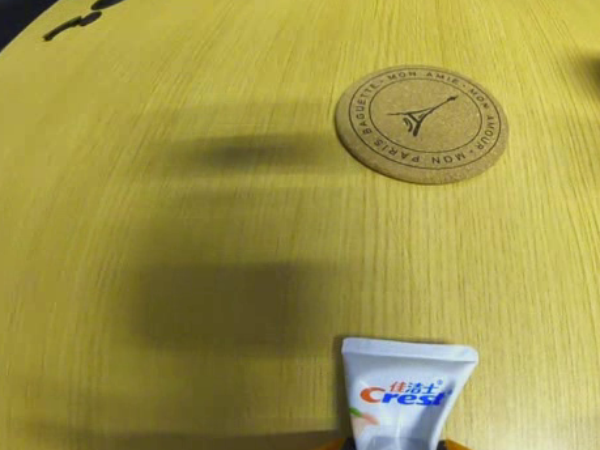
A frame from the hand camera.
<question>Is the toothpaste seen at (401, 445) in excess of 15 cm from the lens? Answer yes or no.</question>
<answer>No.</answer>
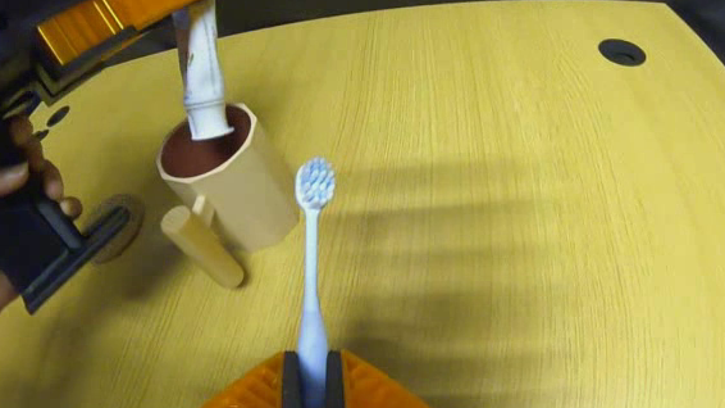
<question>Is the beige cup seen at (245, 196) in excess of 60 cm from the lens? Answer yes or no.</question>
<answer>No.</answer>
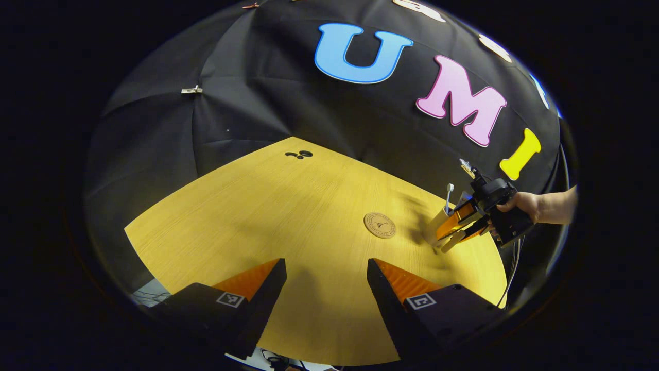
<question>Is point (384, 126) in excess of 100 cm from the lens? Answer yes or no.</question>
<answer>No.</answer>
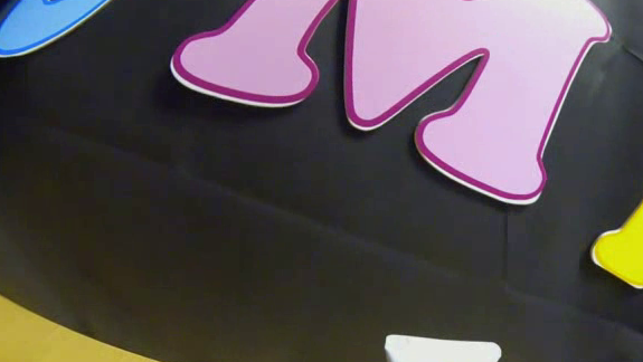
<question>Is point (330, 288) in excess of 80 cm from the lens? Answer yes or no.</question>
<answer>No.</answer>
